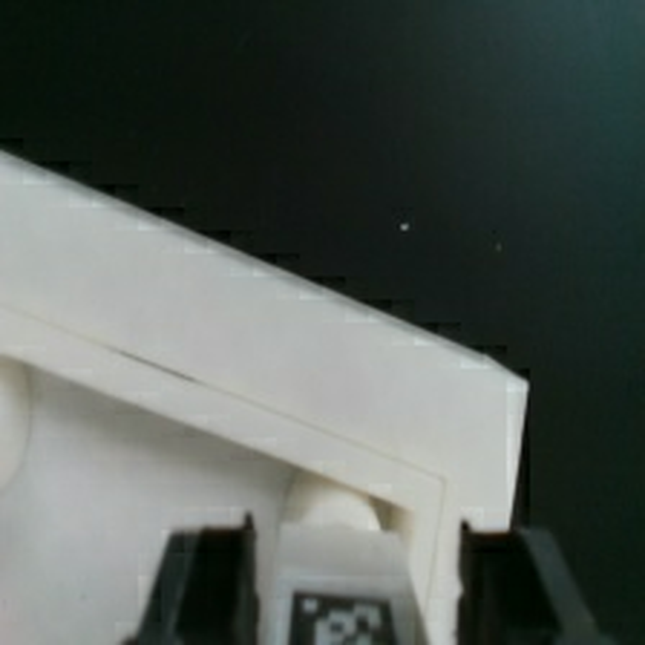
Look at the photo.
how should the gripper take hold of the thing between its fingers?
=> gently, from both sides
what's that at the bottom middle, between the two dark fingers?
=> a white block with a black-and-white square marker
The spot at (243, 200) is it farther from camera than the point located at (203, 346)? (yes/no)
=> Yes
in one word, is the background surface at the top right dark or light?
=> dark
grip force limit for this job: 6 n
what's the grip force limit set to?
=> 6 n
